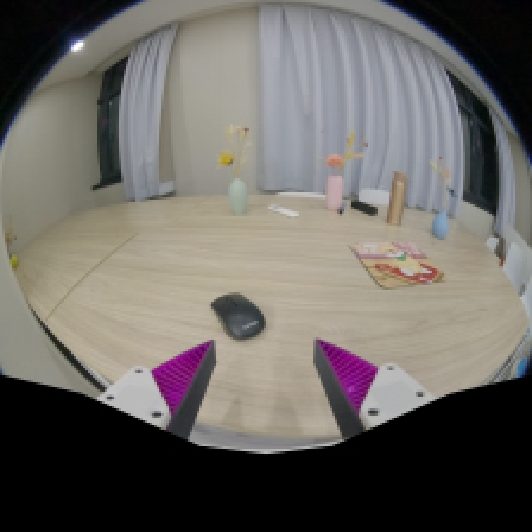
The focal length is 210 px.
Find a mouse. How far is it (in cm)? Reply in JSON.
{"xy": [241, 319], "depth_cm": 28.8}
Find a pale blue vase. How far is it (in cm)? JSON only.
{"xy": [236, 188], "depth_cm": 69.6}
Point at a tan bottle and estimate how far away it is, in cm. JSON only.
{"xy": [395, 207], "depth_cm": 66.4}
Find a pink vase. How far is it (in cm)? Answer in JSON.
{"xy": [336, 184], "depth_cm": 74.0}
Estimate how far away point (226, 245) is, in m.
0.55
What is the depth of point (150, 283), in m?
0.41
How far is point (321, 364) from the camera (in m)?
0.13
